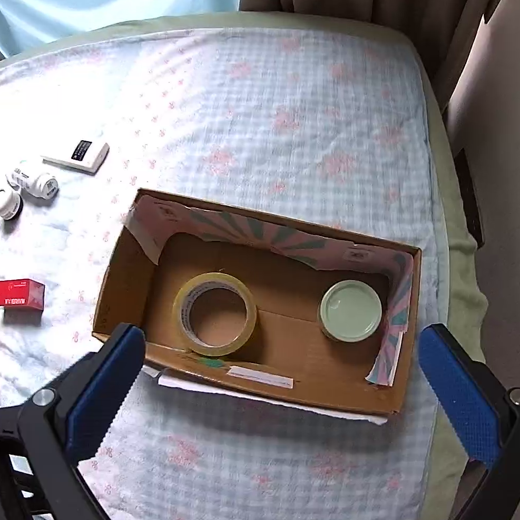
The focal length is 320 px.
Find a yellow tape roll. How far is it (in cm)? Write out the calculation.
Position in the image: (198, 285)
Opposite edges: (194, 278), (237, 349)
Size in pixels = sqrt((237 - 194)^2 + (349 - 278)^2) = 83 px
Actual size: about 9.4 cm
Depth = focal length * actual size / size in pixels = 320 * 9.4 / 83 = 36.2 cm
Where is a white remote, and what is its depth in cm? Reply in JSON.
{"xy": [78, 154], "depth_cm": 46.4}
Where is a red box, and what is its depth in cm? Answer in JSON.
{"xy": [8, 292], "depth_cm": 35.9}
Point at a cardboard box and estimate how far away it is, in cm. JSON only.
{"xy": [172, 237], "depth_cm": 41.7}
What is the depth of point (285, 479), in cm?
30.6
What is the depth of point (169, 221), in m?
0.392
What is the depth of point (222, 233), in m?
0.389
